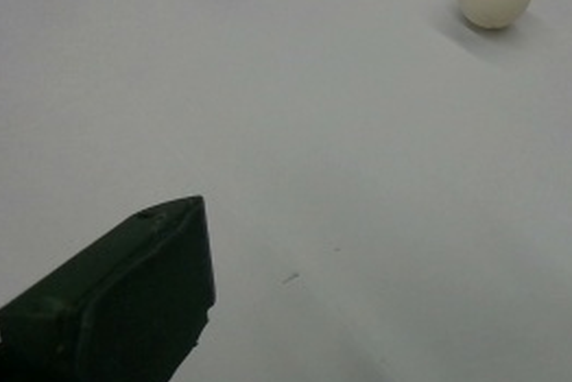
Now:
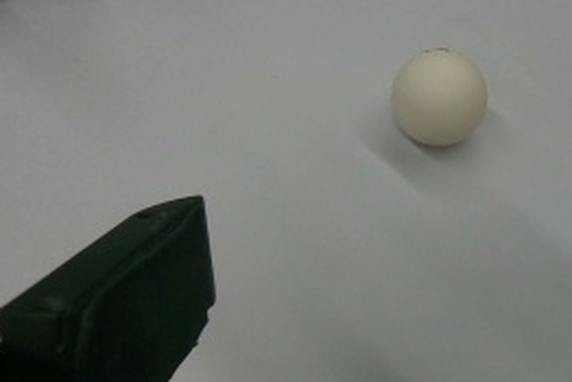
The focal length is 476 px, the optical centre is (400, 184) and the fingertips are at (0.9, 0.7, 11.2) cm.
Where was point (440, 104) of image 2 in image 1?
out of view
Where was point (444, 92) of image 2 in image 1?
out of view
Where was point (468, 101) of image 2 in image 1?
out of view
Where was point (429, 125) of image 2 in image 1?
[487, 3]
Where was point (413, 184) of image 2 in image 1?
[471, 63]
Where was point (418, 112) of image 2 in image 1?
out of view
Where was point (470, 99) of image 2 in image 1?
out of view
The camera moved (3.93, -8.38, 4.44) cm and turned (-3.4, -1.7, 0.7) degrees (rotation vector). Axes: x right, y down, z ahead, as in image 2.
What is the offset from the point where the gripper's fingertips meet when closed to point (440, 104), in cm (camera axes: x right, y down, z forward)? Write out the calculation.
Same point in image 1: out of view, so can't triangulate
Estimated depth ≈ 18.6 cm
Right of the camera = (x − centre x) × depth / focal length = (440 − 400) × 18.6 / 476 = 1.6 cm
Down from the camera = (y − centre y) × depth / focal length = (104 − 184) × 18.6 / 476 = -3.1 cm
Offset = (right, down, depth) − fingertips = (1.6, -3.1, 18.6) − (0.9, 0.7, 11.2) = (0.7, -3.8, 7.4) cm
Would closing now pinch that exact spot? no
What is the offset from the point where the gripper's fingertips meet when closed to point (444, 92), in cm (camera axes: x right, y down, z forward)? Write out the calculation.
Same point in image 1: out of view, so can't triangulate
Estimated depth ≈ 18.5 cm
Right of the camera = (x − centre x) × depth / focal length = (444 − 400) × 18.5 / 476 = 1.7 cm
Down from the camera = (y − centre y) × depth / focal length = (92 − 184) × 18.5 / 476 = -3.6 cm
Offset = (right, down, depth) − fingertips = (1.7, -3.6, 18.5) − (0.9, 0.7, 11.2) = (0.8, -4.3, 7.3) cm
Would closing now pinch that exact spot? no
